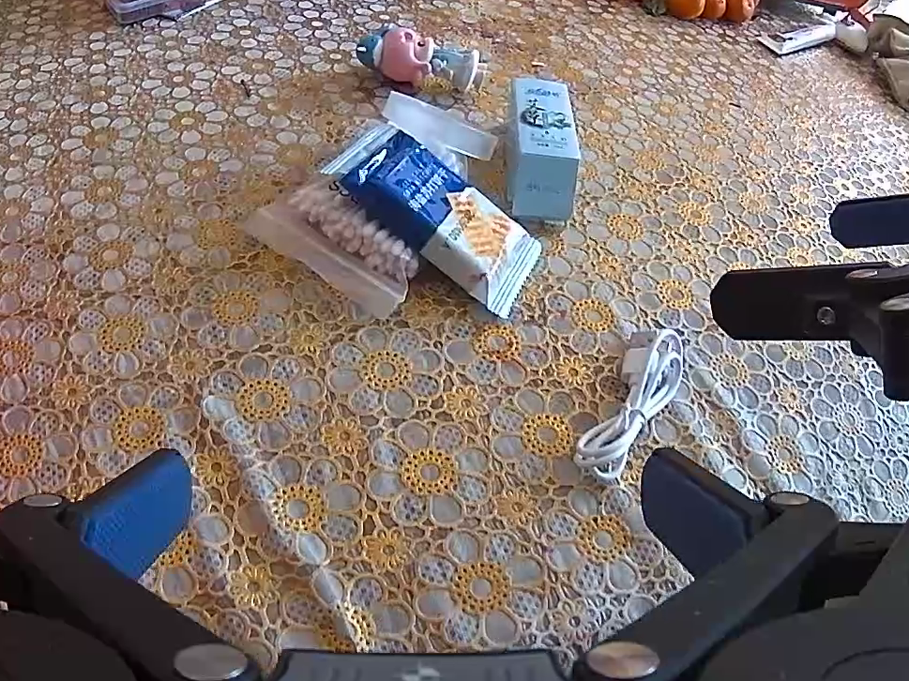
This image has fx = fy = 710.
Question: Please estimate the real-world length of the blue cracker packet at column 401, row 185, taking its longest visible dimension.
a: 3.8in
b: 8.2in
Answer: a

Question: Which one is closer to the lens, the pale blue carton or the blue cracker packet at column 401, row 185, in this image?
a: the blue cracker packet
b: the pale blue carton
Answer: a

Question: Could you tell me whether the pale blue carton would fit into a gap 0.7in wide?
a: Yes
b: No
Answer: b

